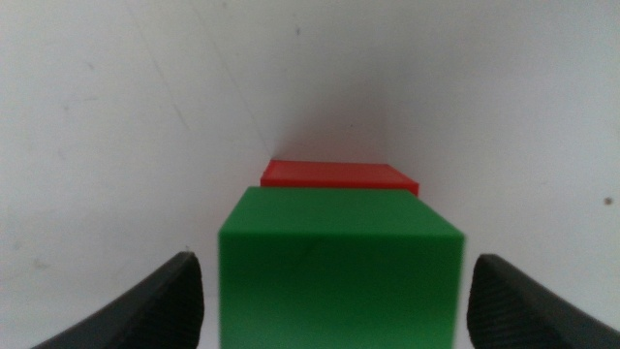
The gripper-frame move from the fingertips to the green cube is 0 in to the right, 1 in up and 1 in back.
